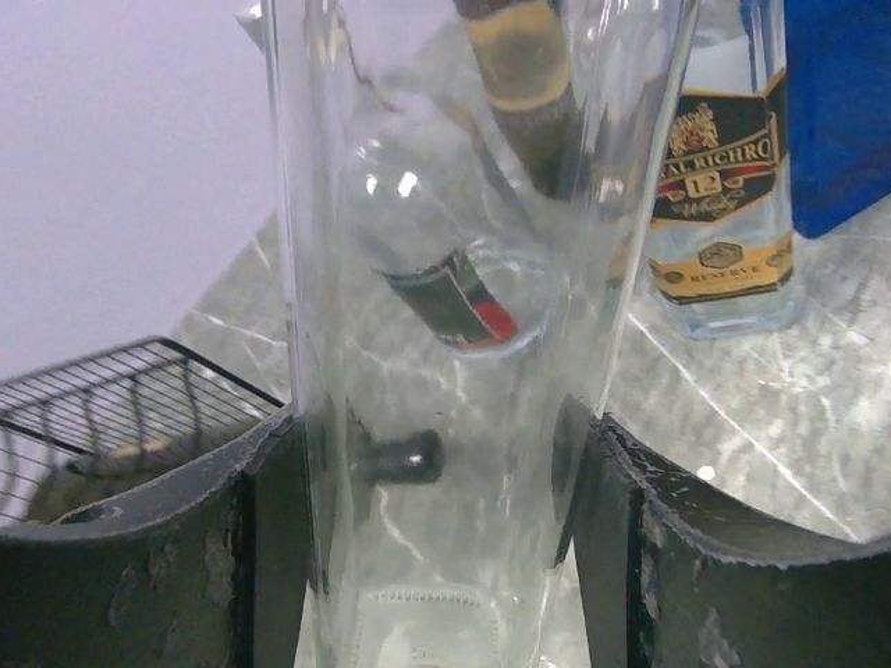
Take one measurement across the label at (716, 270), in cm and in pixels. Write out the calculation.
Physical span ≈ 6.0 cm
Opposite edges: (656, 279), (792, 259)
Apparent span = sqrt((792 - 656)^2 + (279 - 259)^2) = 137 px
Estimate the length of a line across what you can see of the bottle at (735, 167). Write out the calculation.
Physical span ≈ 4.6 cm
Opposite edges: (661, 172), (787, 164)
Apparent span = sqrt((787 - 661)^2 + (172 - 164)^2) = 126 px
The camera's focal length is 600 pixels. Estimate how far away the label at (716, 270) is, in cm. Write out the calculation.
Depth = focal length * physical span / apparent span = 600 * 6.0 / 137 = 26.3 cm
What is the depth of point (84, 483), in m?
0.39
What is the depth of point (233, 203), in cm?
57.4
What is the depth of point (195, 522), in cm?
7.1
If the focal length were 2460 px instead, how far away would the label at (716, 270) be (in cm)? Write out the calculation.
Depth = focal length * physical span / apparent span = 2460 * 6.0 / 137 = 107.7 cm
